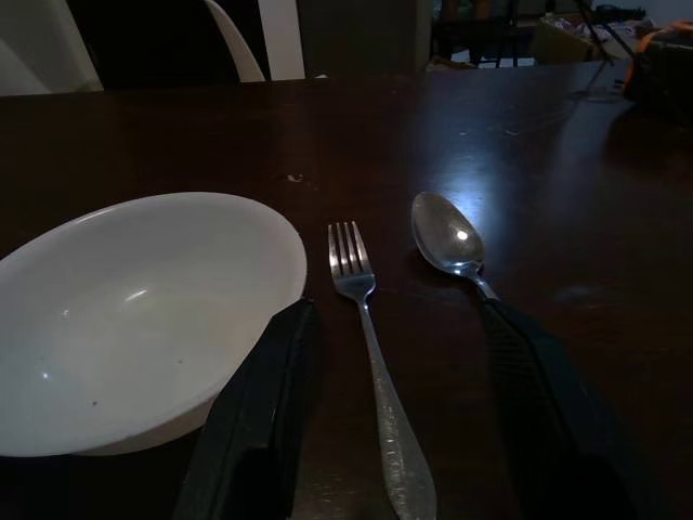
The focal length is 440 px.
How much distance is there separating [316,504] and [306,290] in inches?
4.37

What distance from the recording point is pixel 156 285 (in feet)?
0.801

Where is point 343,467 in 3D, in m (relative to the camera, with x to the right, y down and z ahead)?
(-0.001, 0.078, 0.161)

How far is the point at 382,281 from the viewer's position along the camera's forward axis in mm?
244

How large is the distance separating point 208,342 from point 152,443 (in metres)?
0.074

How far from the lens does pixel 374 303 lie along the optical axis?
0.229 metres

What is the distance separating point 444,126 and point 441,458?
0.347 meters

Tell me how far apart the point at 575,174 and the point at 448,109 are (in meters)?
0.175

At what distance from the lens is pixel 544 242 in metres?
0.268

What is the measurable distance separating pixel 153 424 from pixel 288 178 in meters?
0.259

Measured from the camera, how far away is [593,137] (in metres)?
0.398

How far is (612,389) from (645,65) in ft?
1.235

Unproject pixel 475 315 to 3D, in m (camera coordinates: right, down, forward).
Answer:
(0.064, 0.030, 0.219)

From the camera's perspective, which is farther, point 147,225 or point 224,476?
point 147,225

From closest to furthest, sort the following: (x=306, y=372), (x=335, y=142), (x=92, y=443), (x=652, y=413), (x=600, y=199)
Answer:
(x=306, y=372)
(x=92, y=443)
(x=652, y=413)
(x=600, y=199)
(x=335, y=142)

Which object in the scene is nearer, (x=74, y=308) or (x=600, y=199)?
(x=74, y=308)

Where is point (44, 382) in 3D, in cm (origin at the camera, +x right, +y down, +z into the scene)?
(-13.3, 5.6, 19.2)

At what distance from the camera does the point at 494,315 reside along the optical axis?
98 millimetres

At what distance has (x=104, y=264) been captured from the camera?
24.3 centimetres

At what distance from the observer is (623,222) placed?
0.932ft

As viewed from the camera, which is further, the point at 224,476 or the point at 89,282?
the point at 89,282

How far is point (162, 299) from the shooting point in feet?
0.782

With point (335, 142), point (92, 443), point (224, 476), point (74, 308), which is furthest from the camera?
point (335, 142)
